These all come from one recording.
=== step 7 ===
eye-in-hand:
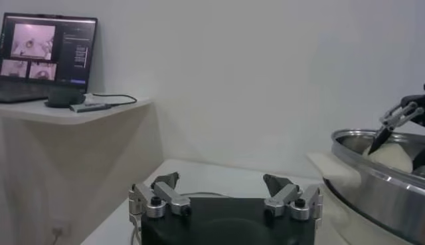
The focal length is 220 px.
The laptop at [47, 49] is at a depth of 74 cm.
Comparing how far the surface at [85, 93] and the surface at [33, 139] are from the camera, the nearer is the surface at [85, 93].
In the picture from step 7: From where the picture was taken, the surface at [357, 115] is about 65 cm away.
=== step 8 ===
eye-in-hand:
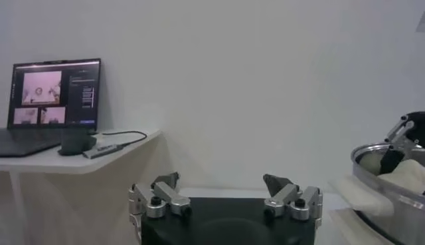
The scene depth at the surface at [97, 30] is 75 cm.
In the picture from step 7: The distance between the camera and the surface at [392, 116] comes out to 36 cm.
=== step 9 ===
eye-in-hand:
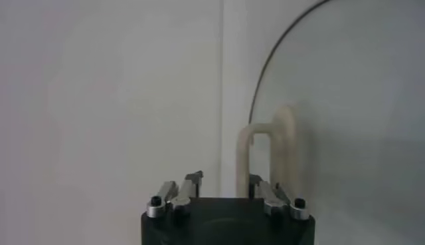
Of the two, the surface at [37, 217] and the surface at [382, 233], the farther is the surface at [37, 217].
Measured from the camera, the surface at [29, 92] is 46 cm away.
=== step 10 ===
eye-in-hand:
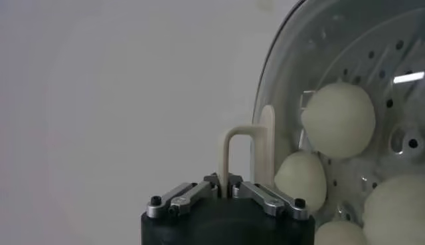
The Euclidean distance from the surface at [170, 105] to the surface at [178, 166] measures 15 cm.
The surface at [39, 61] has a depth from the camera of 47 cm.
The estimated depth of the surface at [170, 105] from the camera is 51 cm.
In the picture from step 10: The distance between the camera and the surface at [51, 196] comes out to 51 cm.
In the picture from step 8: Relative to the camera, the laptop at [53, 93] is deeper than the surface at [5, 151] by 26 cm.
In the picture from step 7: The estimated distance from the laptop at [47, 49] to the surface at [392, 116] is 98 cm.
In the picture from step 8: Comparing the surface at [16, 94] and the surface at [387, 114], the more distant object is the surface at [16, 94].
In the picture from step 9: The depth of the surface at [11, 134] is 46 cm.
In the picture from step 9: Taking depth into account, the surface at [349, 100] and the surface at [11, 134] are 61 cm apart.
